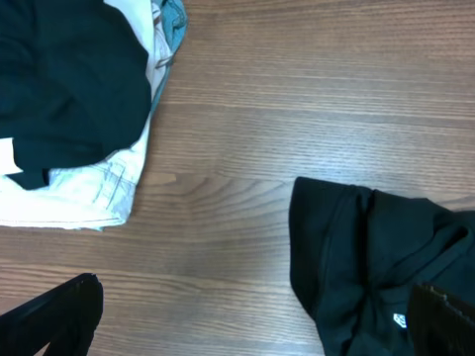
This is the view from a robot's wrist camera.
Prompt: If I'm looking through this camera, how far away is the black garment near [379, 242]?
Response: 337 mm

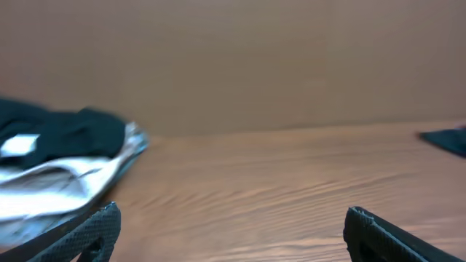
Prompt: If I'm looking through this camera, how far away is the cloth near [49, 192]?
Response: 317 mm

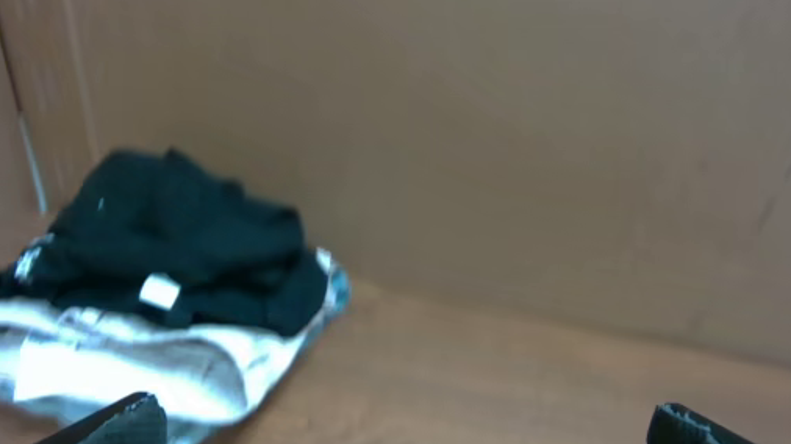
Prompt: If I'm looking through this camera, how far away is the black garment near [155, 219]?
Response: 446 mm

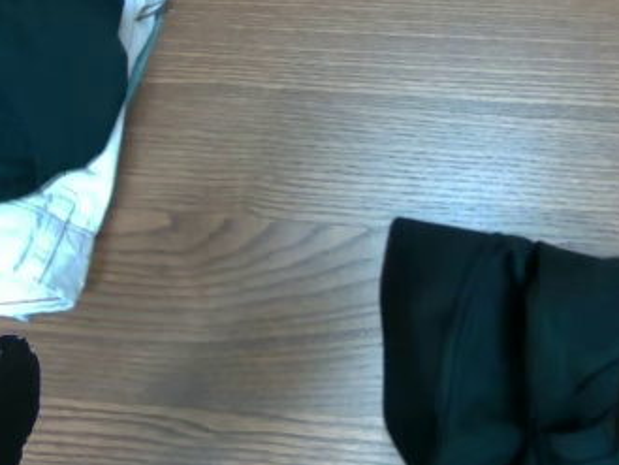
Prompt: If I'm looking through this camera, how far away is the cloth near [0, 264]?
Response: 310 mm

